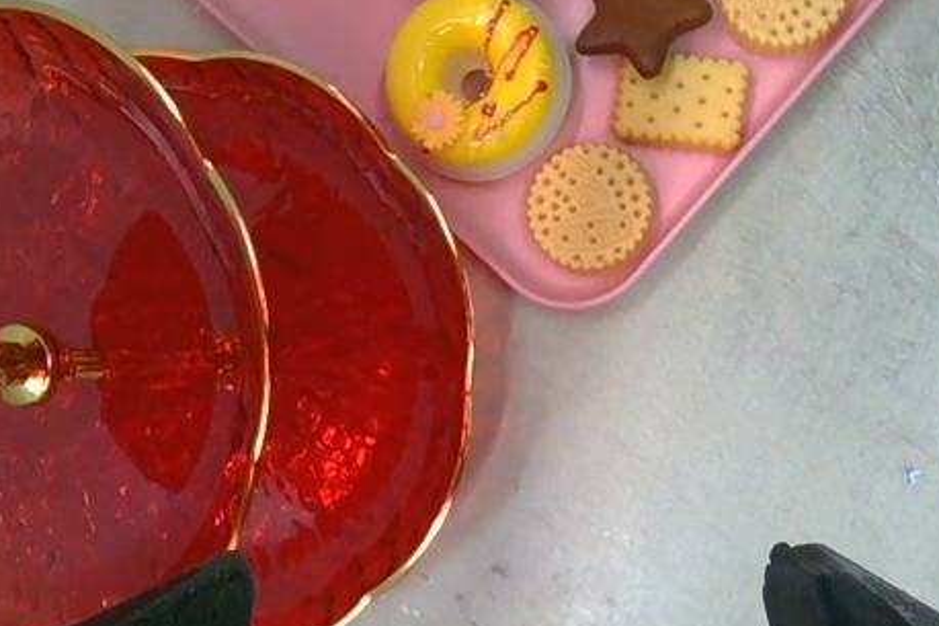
**how far ahead of the gripper tips is the pink tray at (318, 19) along its axis
A. 7.1 centimeters
B. 26.9 centimeters
C. 13.8 centimeters**
B

**How far left or right should I steer the arm to line up with the pink tray?
A. 9.2 centimeters left
B. 9.2 centimeters right**
A

